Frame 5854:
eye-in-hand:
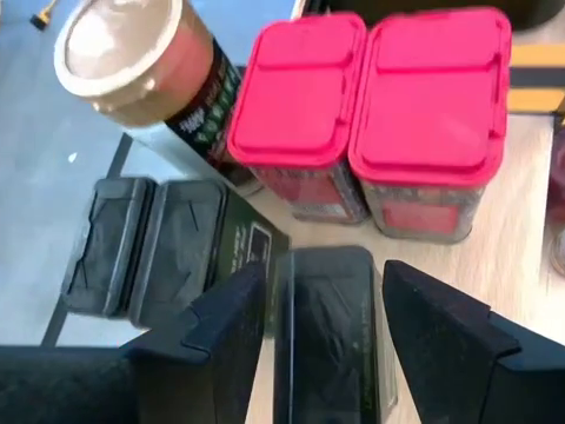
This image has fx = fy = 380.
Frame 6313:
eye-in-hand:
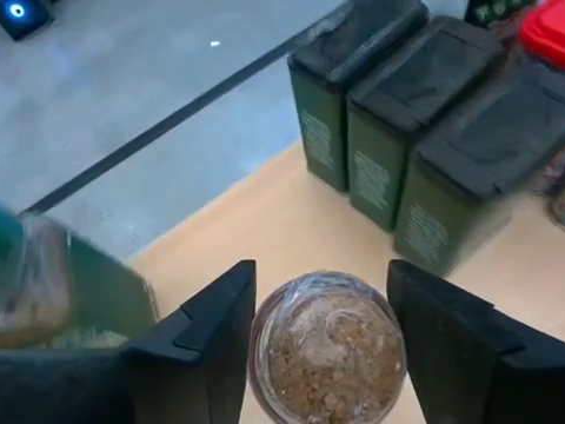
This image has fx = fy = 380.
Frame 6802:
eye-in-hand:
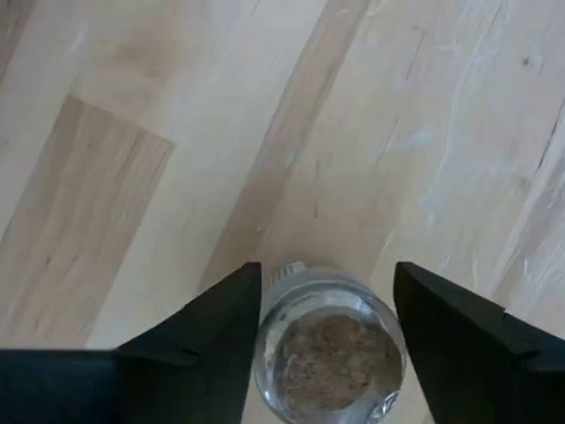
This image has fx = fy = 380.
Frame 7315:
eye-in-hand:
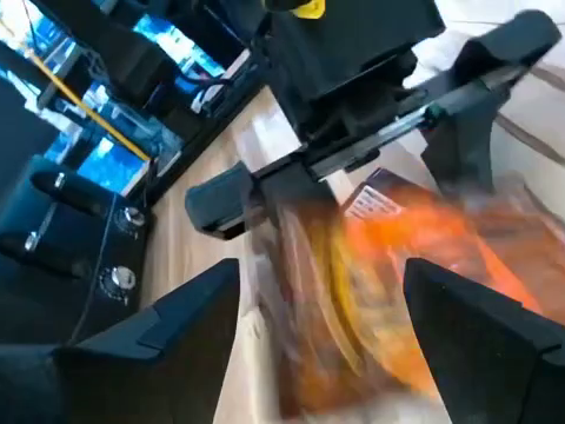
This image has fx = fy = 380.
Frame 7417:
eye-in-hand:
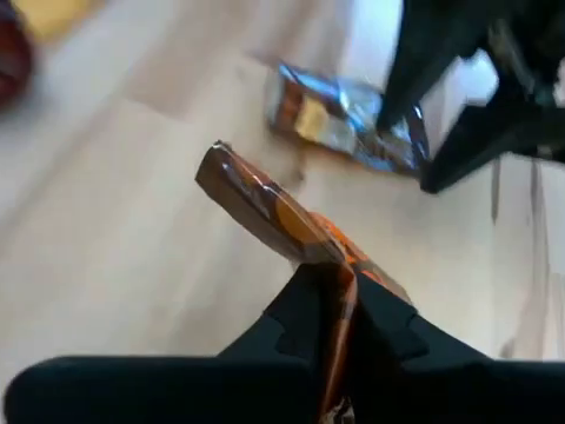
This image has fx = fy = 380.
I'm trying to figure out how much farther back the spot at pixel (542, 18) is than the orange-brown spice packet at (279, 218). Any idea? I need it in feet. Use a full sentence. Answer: The additional distance from the camera to the spot at pixel (542, 18), beyond the orange-brown spice packet at (279, 218), is 0.3 ft.
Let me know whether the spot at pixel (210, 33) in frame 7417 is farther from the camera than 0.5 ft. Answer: Yes
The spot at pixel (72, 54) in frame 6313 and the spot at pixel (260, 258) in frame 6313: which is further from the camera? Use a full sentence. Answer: Comparing how far the spot at pixel (72, 54) in frame 6313 and the spot at pixel (260, 258) in frame 6313 are from the camera, the farther is the spot at pixel (72, 54) in frame 6313.
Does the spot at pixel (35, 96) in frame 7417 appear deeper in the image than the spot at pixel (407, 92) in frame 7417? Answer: Yes
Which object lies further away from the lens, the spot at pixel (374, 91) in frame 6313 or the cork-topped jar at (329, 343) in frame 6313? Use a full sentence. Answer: Ranking the spot at pixel (374, 91) in frame 6313 and the cork-topped jar at (329, 343) in frame 6313 by depth, the farther comes out as the spot at pixel (374, 91) in frame 6313.
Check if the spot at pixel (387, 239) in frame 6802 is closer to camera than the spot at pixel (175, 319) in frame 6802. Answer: No
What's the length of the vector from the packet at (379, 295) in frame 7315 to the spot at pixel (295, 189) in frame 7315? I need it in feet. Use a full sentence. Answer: The real-world distance between the packet at (379, 295) in frame 7315 and the spot at pixel (295, 189) in frame 7315 is approximately 0.2 ft.
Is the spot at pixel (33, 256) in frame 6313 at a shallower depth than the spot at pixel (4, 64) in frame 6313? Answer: Yes
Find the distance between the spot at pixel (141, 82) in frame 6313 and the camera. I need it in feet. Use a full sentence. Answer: As far as I can tell, the spot at pixel (141, 82) in frame 6313 is 5.5 ft from the camera.
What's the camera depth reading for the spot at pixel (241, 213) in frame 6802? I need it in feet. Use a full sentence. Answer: Looking through the camera, the spot at pixel (241, 213) in frame 6802 is about 0.5 ft away.
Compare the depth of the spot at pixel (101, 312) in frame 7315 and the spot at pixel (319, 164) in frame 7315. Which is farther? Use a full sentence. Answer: Measured from the camera, the farther of the spot at pixel (101, 312) in frame 7315 and the spot at pixel (319, 164) in frame 7315 is the spot at pixel (101, 312) in frame 7315.
